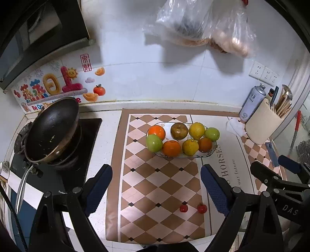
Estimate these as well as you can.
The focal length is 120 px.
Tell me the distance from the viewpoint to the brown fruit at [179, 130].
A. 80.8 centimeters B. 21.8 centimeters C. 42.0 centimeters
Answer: C.
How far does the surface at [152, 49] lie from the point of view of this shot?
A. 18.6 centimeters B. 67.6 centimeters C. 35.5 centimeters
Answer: C.
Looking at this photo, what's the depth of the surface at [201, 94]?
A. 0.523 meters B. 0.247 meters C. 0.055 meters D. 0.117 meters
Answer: A.
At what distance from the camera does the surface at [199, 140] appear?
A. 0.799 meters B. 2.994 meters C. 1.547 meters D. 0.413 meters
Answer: D.
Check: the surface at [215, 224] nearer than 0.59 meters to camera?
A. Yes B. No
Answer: A.
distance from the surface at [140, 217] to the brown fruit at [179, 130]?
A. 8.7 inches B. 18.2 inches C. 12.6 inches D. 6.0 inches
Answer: C.
